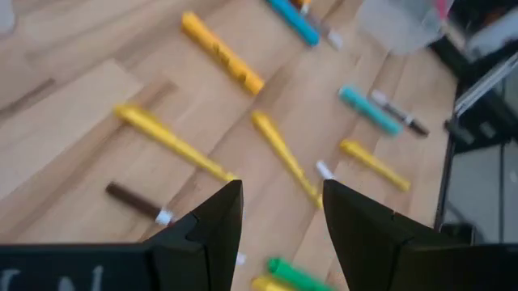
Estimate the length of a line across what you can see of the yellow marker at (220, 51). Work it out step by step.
True size ≈ 12.1 cm
Endpoints: (183, 15), (260, 90)
Size in pixels = √((260 − 183)² + (90 − 15)²) = 107 px
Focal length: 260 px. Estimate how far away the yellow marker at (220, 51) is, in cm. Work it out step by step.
Depth = focal length × true size ÷ size in pixels = 260 × 12.1 ÷ 107 = 29.4 cm
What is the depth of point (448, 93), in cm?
57.1
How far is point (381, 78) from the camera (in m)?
0.463
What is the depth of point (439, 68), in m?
0.589
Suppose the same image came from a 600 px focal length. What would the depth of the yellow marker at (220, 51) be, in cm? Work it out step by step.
Depth = focal length × true size ÷ size in pixels = 600 × 12.1 ÷ 107 = 67.9 cm
